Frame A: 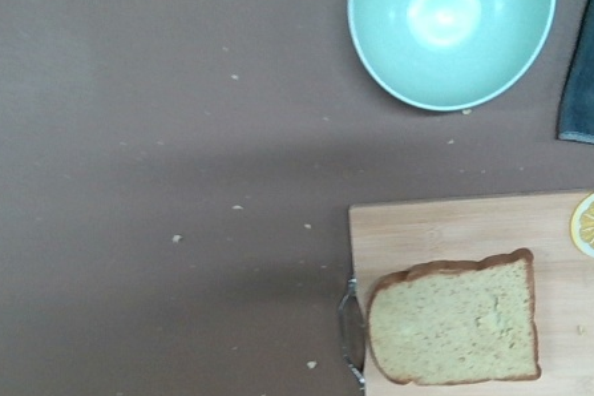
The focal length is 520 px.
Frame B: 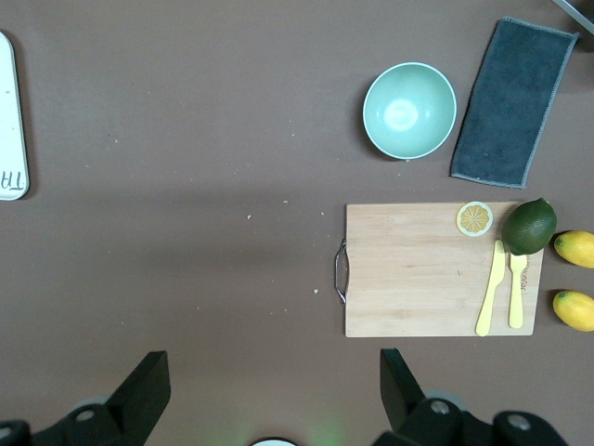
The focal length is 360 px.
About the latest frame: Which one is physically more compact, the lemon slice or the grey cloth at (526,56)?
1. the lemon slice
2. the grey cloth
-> 1
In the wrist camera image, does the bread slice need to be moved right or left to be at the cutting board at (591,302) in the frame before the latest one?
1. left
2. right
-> 2
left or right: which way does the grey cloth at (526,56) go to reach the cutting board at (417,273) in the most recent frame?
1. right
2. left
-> 2
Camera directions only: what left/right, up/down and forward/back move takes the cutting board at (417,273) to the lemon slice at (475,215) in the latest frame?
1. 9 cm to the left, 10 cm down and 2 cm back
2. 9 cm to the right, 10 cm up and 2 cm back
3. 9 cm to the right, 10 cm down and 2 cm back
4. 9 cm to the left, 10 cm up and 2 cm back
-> 2
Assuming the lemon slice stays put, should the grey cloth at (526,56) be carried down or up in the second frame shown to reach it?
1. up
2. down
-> 2
